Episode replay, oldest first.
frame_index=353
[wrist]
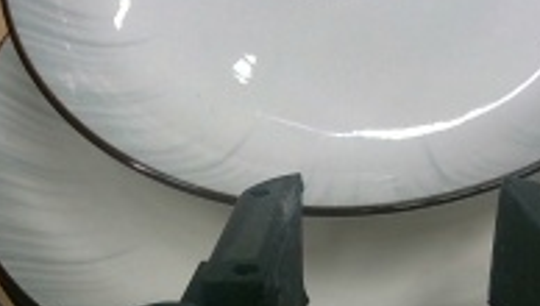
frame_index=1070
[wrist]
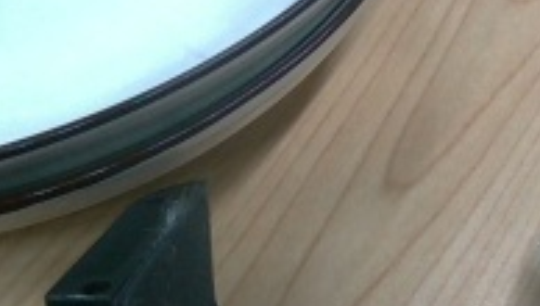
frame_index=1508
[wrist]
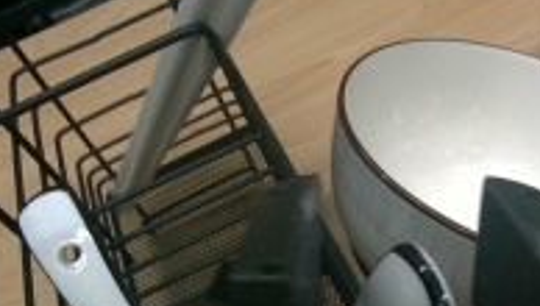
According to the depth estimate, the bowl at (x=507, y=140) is 8.6 in from the camera.
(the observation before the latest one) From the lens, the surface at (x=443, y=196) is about 4.4 in away.
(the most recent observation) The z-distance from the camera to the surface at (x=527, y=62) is 8.7 in.
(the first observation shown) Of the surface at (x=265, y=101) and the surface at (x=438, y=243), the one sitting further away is the surface at (x=265, y=101).
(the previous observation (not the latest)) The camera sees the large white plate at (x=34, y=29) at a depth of 5.2 in.
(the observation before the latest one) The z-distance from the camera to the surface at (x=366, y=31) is 5.4 in.
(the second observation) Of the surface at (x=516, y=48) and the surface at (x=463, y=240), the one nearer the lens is the surface at (x=463, y=240).
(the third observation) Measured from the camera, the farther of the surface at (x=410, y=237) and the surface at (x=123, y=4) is the surface at (x=123, y=4).
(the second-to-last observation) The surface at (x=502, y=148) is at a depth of 4.6 in.
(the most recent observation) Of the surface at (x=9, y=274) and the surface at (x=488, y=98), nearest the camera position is the surface at (x=488, y=98).
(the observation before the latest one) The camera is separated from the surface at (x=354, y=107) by 4.9 in.
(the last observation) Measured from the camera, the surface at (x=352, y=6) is 16.4 in away.
